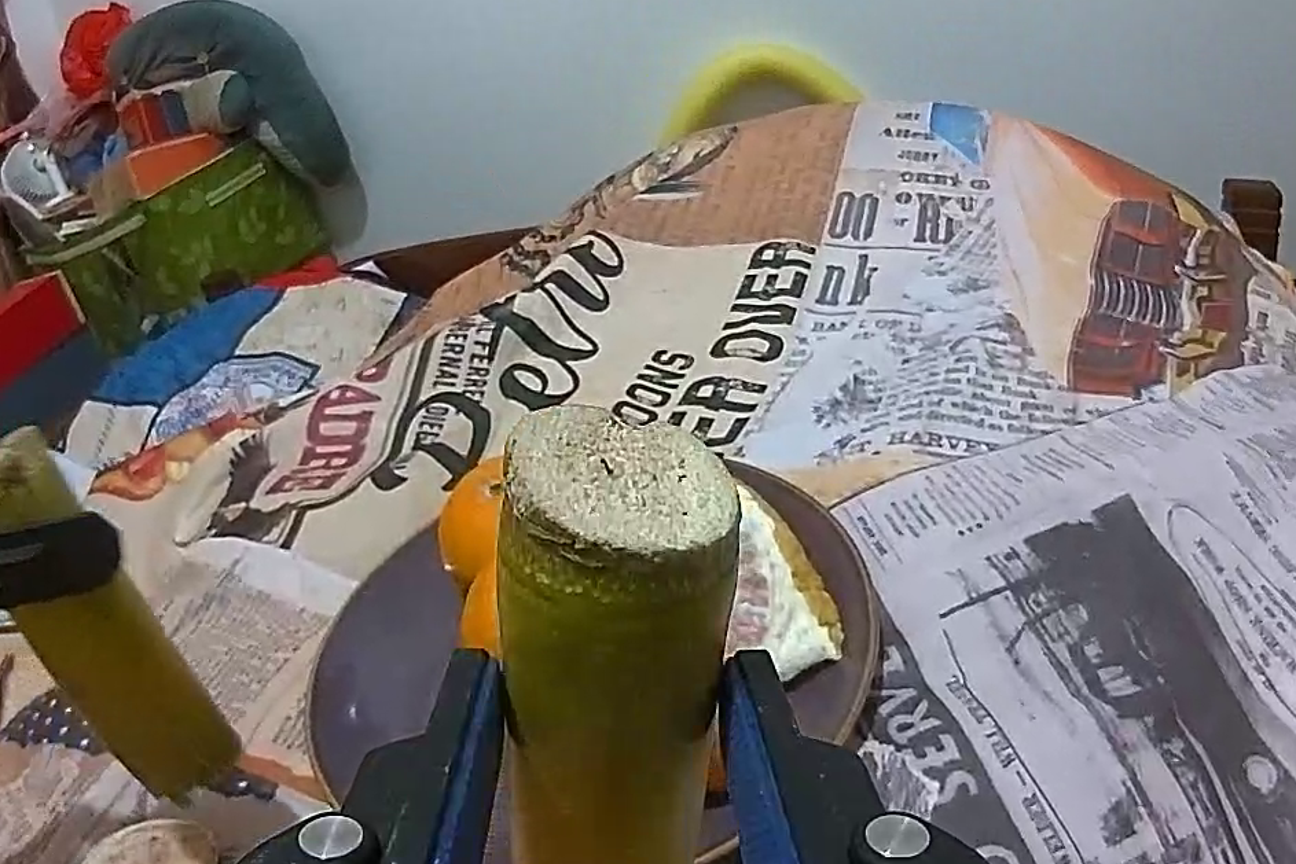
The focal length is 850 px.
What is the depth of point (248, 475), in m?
0.436
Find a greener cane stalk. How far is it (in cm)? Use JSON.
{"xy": [615, 658], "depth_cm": 10.1}
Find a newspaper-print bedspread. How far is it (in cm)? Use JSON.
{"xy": [1174, 607], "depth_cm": 24.0}
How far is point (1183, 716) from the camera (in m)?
0.209
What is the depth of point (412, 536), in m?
0.345
